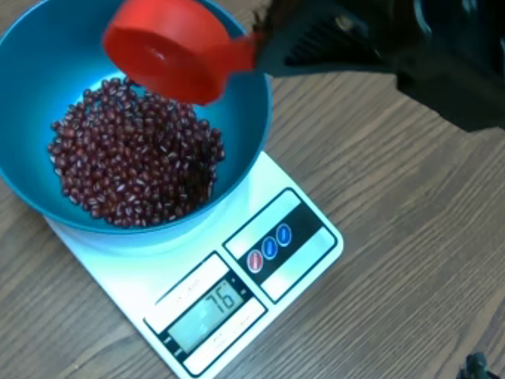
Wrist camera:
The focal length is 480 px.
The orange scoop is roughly 6 cm across.
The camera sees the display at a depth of 33 cm.
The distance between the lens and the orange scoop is 22 cm.
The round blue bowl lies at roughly 32 cm from the camera.
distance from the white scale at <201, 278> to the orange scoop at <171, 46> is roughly 16 cm
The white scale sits 33 cm from the camera.
